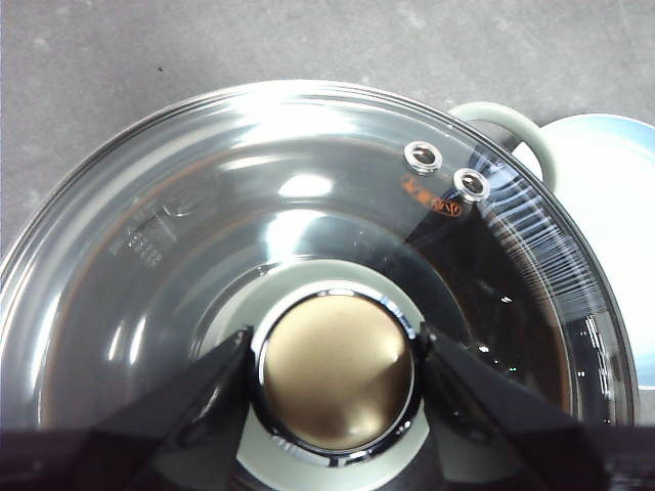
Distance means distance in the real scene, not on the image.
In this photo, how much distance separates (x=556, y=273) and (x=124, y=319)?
169mm

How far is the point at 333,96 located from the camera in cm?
18.8

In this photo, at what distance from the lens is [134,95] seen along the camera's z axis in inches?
13.74

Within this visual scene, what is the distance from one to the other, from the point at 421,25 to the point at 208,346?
0.338 metres

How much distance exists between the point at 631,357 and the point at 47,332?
218 millimetres

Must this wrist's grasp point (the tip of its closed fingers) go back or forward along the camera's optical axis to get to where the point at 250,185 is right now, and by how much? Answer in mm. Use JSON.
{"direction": "forward", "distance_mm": 50}

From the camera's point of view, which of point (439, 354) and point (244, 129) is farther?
point (244, 129)

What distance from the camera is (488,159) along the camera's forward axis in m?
0.193

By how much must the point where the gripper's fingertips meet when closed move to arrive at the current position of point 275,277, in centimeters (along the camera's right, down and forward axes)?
(-2.0, -1.6, 2.3)

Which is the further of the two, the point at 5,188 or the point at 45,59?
the point at 45,59

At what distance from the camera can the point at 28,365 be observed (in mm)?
155

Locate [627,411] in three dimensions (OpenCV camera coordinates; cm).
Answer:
(11.4, 6.5, 18.1)

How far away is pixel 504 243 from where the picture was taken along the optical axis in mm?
192

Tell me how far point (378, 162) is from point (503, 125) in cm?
9.0

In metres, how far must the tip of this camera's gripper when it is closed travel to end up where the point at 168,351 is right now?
0.078

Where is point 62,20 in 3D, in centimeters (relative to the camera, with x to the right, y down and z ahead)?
(-21.2, -17.6, 36.2)

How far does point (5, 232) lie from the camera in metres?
0.312

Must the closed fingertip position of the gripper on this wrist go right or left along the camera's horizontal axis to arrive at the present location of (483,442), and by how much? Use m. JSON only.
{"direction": "right", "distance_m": 0.029}

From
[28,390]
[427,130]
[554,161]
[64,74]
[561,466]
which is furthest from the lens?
[64,74]

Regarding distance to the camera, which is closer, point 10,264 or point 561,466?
point 561,466

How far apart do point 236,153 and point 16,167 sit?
23.5cm

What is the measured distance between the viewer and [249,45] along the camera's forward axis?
373 millimetres

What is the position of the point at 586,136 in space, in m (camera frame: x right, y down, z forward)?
(0.197, -0.086, 0.366)

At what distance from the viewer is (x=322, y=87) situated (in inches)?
7.38

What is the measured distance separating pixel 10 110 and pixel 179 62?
125 mm

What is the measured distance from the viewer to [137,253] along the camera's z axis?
6.79 inches

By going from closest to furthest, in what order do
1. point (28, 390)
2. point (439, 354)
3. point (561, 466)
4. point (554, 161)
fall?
1. point (561, 466)
2. point (439, 354)
3. point (28, 390)
4. point (554, 161)
